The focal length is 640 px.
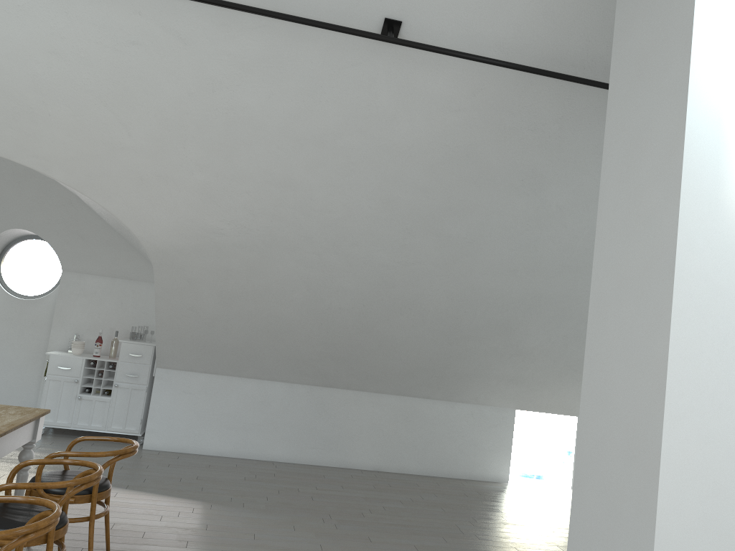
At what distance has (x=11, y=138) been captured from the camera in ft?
15.9

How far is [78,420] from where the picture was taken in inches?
284

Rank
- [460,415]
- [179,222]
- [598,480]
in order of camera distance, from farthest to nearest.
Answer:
[460,415]
[179,222]
[598,480]

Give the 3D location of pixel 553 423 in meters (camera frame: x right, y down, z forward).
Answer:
(5.98, 5.37, 20.41)

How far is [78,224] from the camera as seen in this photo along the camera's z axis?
24.1 ft

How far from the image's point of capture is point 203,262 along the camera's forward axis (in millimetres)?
5919

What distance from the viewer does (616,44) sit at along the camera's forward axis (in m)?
3.66

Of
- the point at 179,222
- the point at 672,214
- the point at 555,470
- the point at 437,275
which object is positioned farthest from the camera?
the point at 555,470

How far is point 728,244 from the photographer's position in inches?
115

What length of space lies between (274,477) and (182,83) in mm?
4135

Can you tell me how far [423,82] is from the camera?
14.8 feet

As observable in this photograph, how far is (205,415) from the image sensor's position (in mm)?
7282

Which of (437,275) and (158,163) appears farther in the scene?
(437,275)

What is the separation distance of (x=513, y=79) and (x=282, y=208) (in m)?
2.15

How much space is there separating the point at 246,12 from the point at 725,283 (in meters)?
3.20

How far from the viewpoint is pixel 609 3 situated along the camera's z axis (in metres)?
4.10

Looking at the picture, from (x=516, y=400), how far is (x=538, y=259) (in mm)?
2607

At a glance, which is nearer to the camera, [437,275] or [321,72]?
[321,72]

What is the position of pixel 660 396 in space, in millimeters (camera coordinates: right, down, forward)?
(1299, 621, 2820)

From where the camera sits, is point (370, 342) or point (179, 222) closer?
point (179, 222)

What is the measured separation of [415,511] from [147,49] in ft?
15.2

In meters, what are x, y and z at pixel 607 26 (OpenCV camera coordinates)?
(1.59, -1.53, 4.21)

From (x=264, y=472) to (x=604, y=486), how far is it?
447cm
